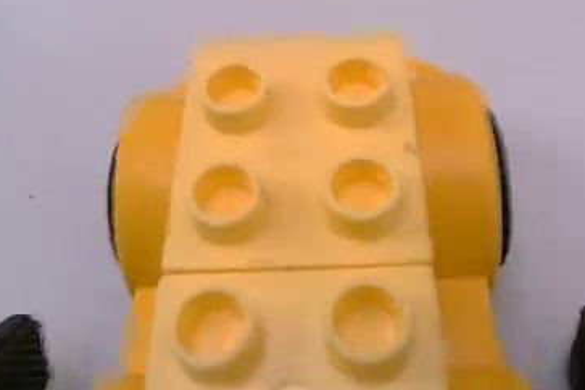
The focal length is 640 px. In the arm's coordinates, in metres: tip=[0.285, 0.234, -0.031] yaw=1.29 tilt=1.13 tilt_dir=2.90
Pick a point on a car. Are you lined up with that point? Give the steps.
Car: at (295, 268)
Going straight down, the gripper lands at: (306, 347)
Error right in the image ≈ 0.001 m
Error up in the image ≈ 0.000 m
Image right, in the arm's axes = (cos(yaw), sin(yaw)) = (cos(1.29), sin(1.29)) = (0.277, 0.961)
Image up, in the arm's axes = (-sin(yaw), cos(yaw)) = (-0.961, 0.277)
Move = error right * image right + error up * image up = 0.001 * (0.277, 0.961) + 0.000 * (-0.961, 0.277) = (0.000, 0.001) m
New position = tip + move = (0.285, 0.234) + (0.000, 0.001) = (0.285, 0.235) m
Length of the move = sqrt(0.000^2 + 0.001^2) = 0.001 m
Lined up (within 0.02 m)? 0.001 < 0.02, so yes
